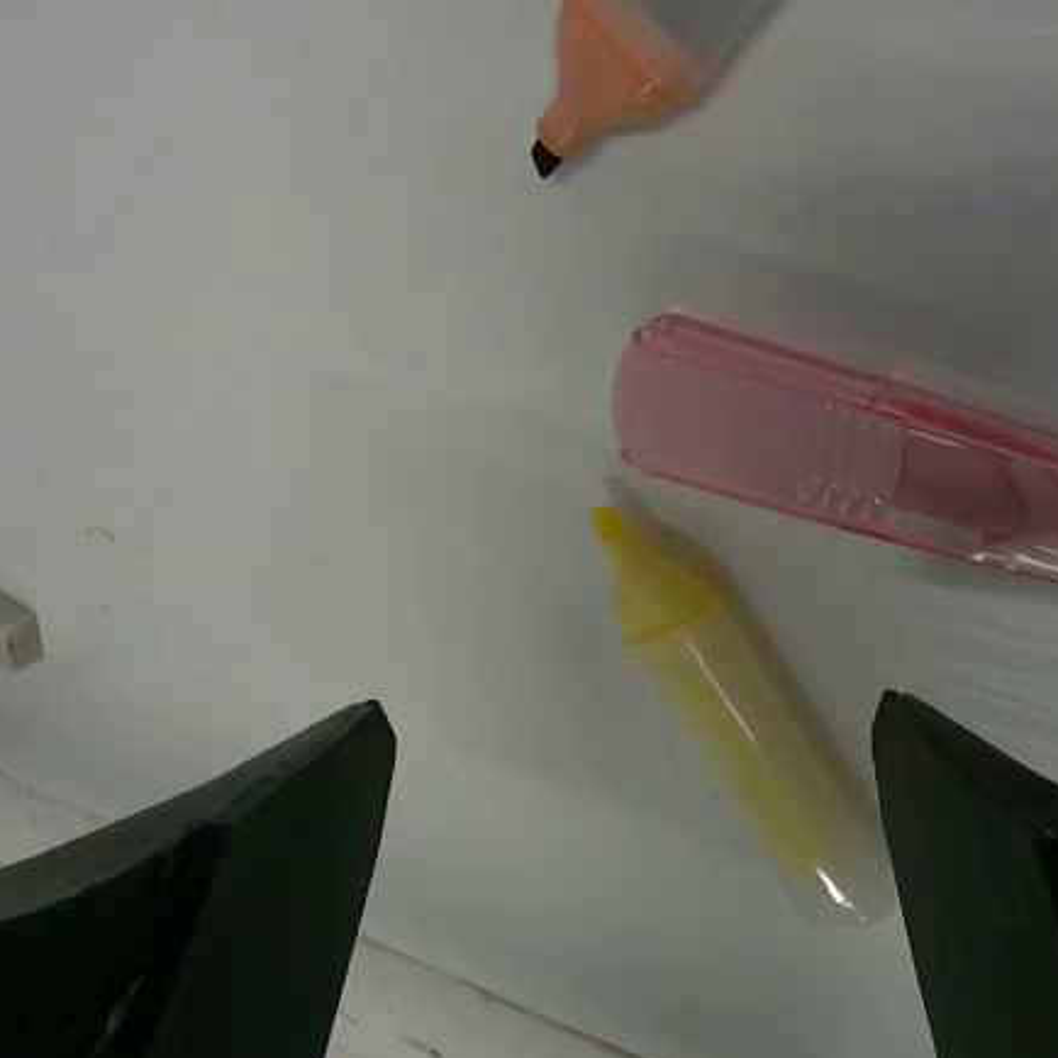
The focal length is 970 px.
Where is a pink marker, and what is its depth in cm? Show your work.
Location: (722, 413)
Edges: (859, 531), (903, 382)
Size in the image = sqrt((903 - 859)^2 + (531 - 382)^2) = 155 px
Real size ≈ 2.6 cm
Distance = focal length * real size / size in the image = 970 * 2.6 / 155 = 16.3 cm
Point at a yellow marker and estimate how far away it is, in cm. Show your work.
Location: (810, 817)
Edges: (699, 739), (778, 686)
Size in the image = sqrt((778 - 699)^2 + (739 - 686)^2) = 95 px
Real size ≈ 2.0 cm
Distance = focal length * real size / size in the image = 970 * 2.0 / 95 = 20.4 cm
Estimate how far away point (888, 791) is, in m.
0.144
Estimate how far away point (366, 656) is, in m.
0.248
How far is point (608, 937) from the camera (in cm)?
26.8
